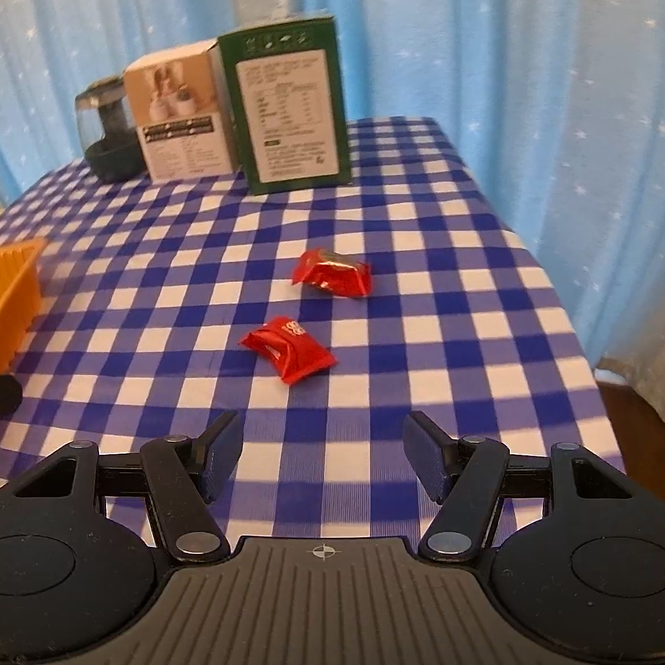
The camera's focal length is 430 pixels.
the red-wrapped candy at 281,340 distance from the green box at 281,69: 30 cm
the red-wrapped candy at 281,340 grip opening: 3 cm
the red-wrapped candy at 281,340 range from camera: 30 cm
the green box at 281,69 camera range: 40 cm
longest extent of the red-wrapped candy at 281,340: 5 cm
